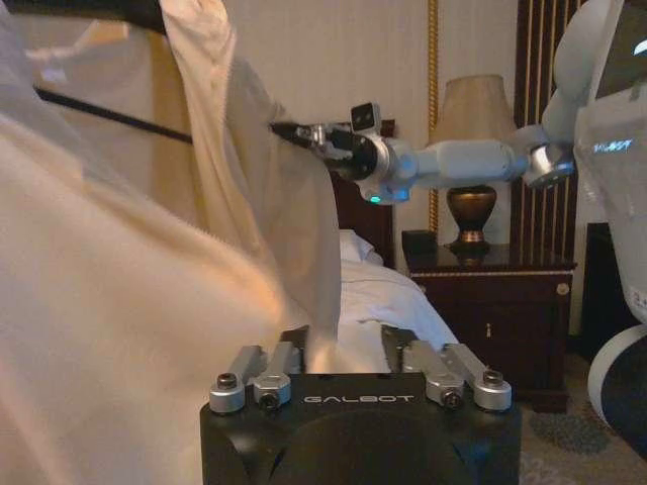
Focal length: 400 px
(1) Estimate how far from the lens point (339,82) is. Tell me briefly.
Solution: Roughly 2.08 m from the viewpoint.
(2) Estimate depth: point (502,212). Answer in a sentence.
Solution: Its depth is about 2.08 m.
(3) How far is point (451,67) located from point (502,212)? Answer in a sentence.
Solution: The distance is about 0.79 m.
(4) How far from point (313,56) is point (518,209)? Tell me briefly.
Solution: Just about 1.33 m.
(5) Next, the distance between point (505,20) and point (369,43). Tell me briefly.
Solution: Best guess: 0.67 m.
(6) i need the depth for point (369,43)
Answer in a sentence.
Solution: It's 2.04 m away.
